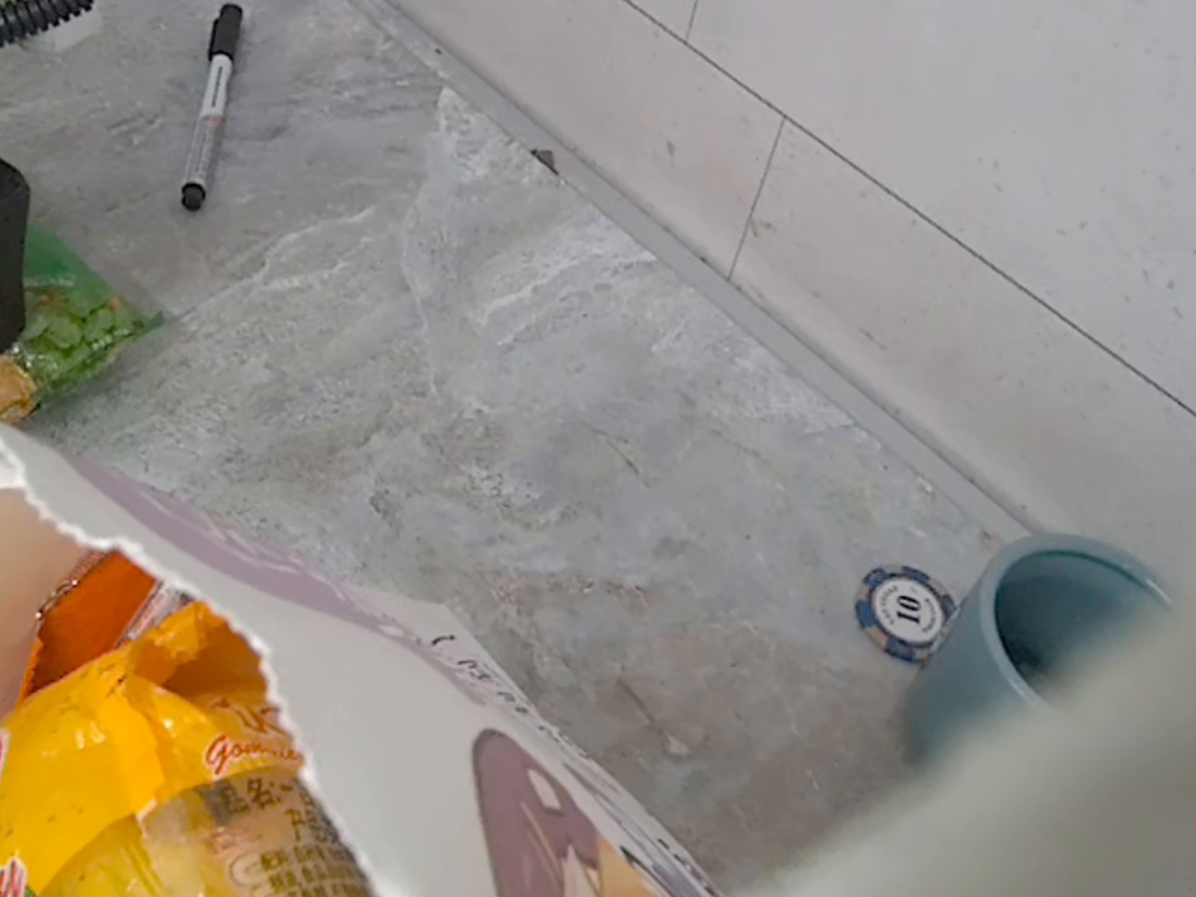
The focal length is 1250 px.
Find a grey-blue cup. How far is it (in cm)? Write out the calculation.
Location: (1061, 593)
Opposite edges: (902, 715), (1123, 551)
Size in the image = √((1123 − 902)² + (715 − 551)²) = 275 px
Physical size ≈ 9.0 cm
Depth = focal length × physical size / size in the image = 1250 × 9.0 / 275 = 40.9 cm
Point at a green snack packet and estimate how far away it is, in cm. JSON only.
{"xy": [58, 338], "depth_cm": 50.4}
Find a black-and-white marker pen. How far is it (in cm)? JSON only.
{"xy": [220, 67], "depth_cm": 61.9}
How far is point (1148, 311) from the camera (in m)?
0.47
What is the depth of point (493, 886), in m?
0.13
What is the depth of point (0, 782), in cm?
21.6
